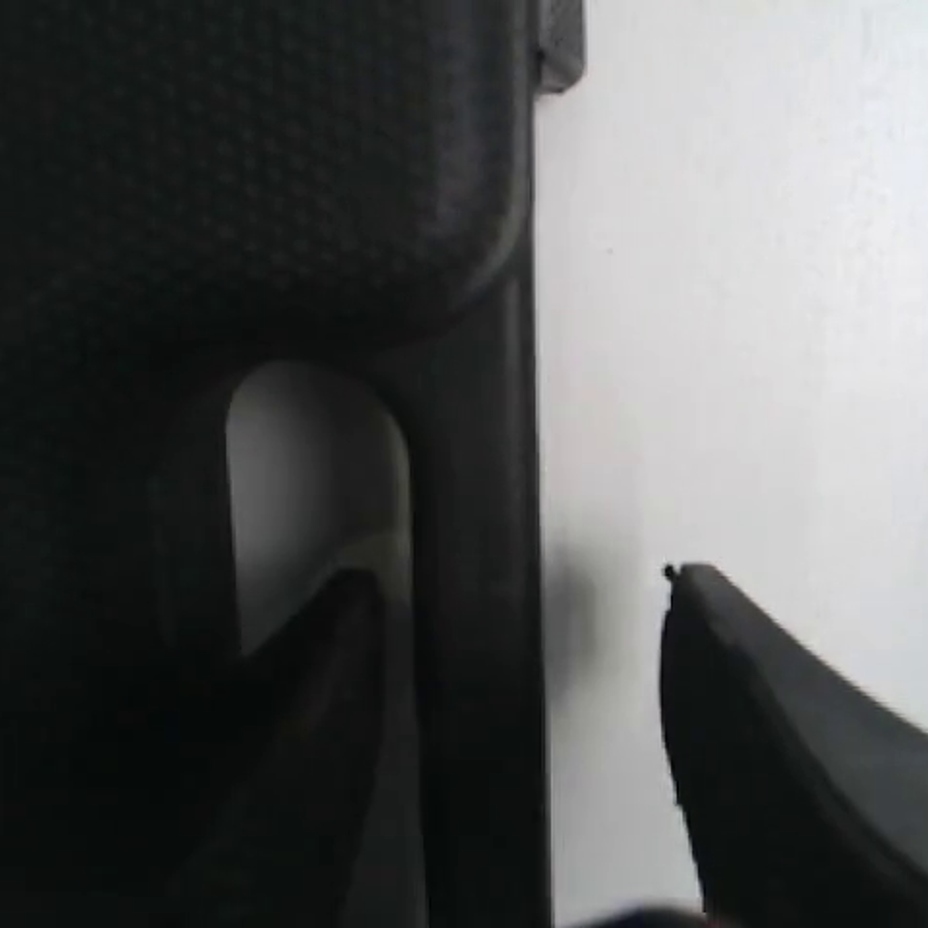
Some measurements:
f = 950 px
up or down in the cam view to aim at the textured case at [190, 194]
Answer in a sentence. Nudge it up.
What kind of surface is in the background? The background is a plain white surface.
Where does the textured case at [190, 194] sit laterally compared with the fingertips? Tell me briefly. 28 mm left, roughly.
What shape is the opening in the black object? It is a long slot with a rounded end.
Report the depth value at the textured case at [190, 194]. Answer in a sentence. That's 79 mm.
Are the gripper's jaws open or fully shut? Open
